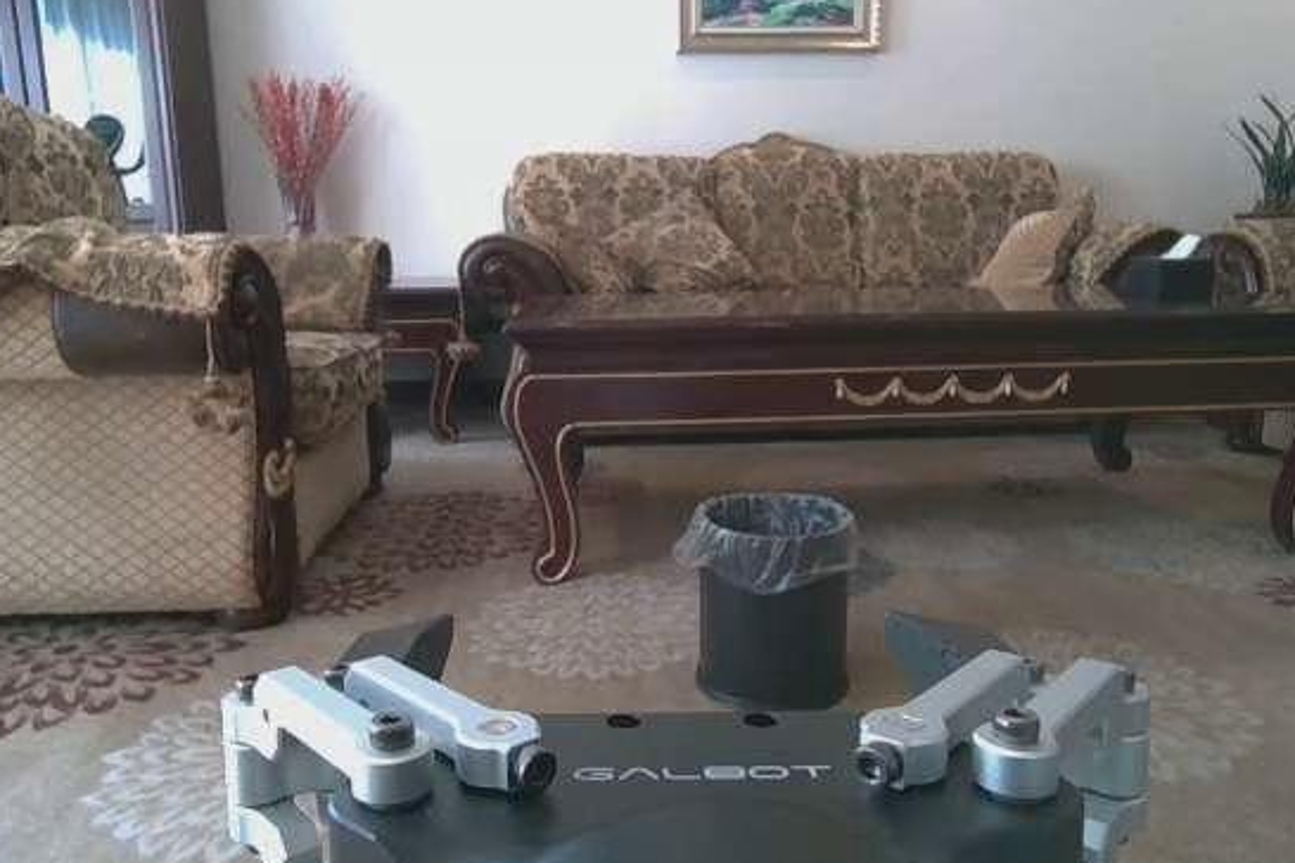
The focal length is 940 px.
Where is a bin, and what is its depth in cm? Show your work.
Position in the image: (774, 601)
Edges: (698, 602), (847, 602)
Apparent size = 847 - 698 = 149 px
Actual size ≈ 20.8 cm
Distance = focal length · actual size / apparent size = 940 · 20.8 / 149 = 131.2 cm
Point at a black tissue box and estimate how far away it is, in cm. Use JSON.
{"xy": [1165, 269], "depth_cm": 192.3}
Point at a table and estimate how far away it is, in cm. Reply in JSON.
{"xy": [940, 390], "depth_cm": 177.0}
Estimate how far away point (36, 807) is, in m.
1.101
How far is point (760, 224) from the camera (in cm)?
342.0
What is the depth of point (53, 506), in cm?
150.9
